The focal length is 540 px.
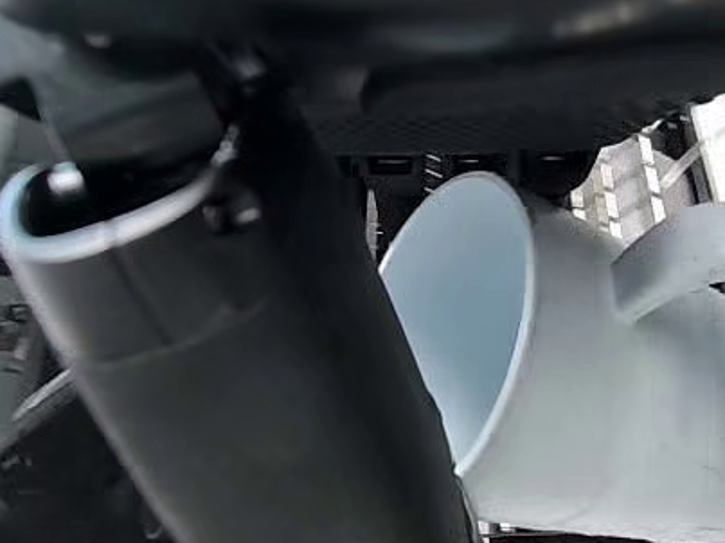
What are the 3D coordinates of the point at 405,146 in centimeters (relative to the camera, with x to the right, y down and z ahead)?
(0.7, -1.9, 8.4)

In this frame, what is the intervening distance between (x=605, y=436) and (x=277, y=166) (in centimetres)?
9.5

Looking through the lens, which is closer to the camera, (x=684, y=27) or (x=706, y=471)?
(x=684, y=27)

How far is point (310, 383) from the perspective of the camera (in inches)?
2.31

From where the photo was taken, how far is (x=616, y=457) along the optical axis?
11.2 cm

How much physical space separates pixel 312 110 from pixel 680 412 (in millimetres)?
103

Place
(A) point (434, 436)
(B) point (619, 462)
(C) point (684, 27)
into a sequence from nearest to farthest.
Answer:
1. (C) point (684, 27)
2. (A) point (434, 436)
3. (B) point (619, 462)

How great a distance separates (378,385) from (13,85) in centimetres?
4.5

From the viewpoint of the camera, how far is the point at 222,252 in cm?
5.2

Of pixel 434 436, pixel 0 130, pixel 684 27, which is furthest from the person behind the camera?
pixel 0 130

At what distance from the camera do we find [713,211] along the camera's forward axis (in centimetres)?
9.9

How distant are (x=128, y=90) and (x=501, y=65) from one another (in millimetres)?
33

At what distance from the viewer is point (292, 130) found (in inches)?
2.23

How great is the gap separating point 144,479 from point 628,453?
0.10 m

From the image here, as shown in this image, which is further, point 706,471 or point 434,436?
point 706,471

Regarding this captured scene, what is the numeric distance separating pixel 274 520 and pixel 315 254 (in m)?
0.03

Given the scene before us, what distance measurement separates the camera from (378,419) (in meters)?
0.06

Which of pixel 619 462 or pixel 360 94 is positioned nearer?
pixel 360 94

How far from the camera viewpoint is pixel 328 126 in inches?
2.93

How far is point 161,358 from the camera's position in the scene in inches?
2.15

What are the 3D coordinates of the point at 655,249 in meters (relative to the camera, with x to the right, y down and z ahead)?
(0.057, -0.005, 0.101)

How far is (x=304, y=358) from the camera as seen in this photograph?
0.189 ft

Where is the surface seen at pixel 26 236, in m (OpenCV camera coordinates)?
(-0.029, -0.003, 0.052)
